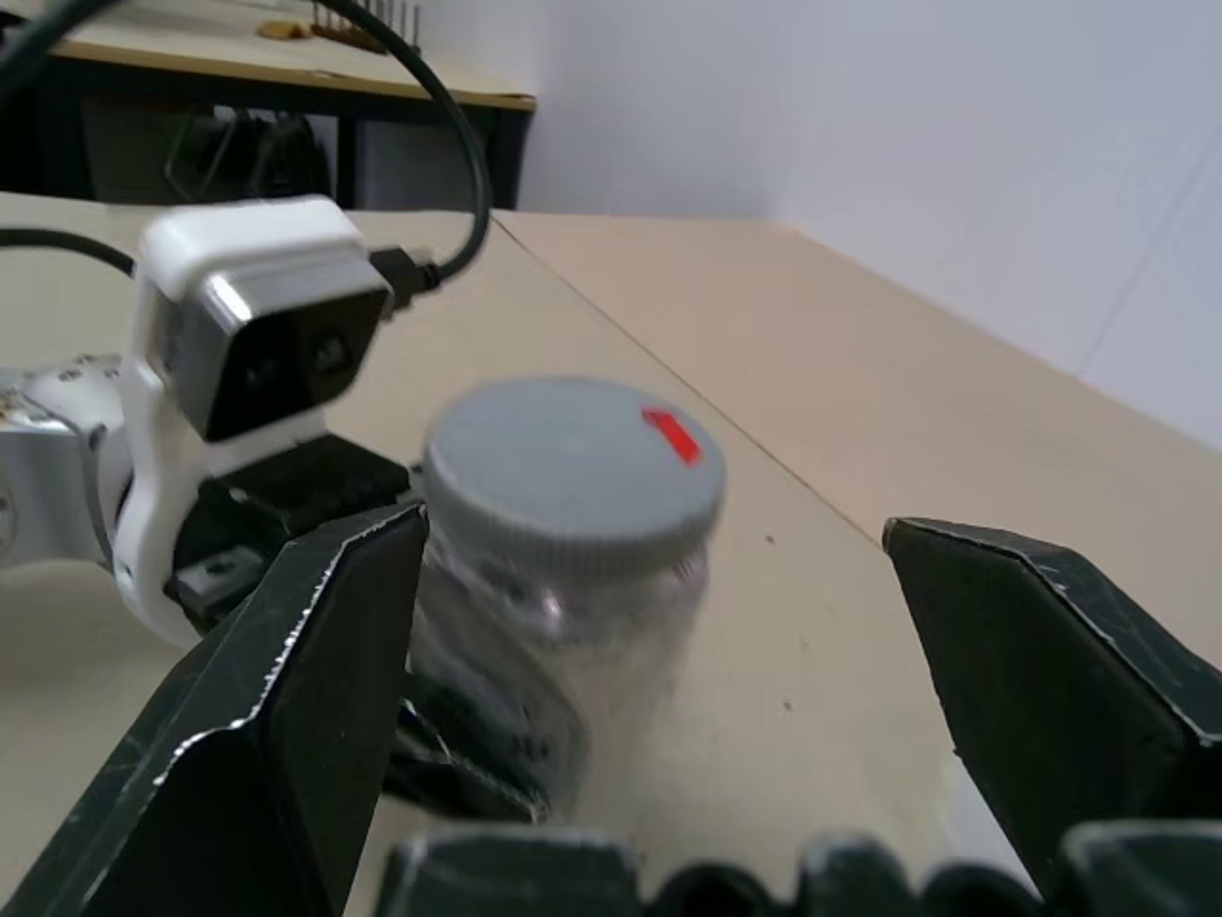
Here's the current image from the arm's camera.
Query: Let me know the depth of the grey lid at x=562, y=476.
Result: 0.115 m from the camera.
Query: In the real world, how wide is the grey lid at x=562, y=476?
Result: The grey lid at x=562, y=476: about 0.047 m.
